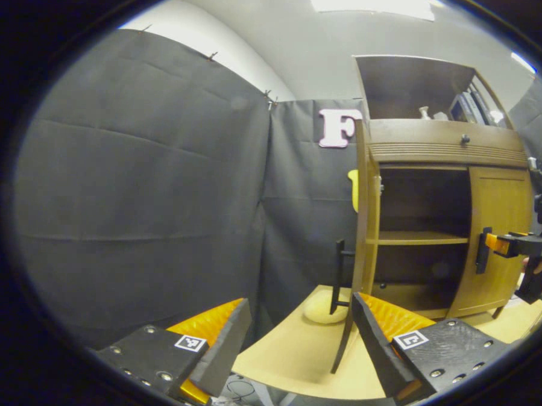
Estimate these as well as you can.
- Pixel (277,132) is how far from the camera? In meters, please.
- 1.320 m
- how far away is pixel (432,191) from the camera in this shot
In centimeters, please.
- 63.6 cm
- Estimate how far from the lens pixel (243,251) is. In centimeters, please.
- 106.8 cm
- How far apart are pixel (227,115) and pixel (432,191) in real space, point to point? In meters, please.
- 1.171 m
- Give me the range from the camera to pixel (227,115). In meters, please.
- 1.008 m
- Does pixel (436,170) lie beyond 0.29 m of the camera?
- yes
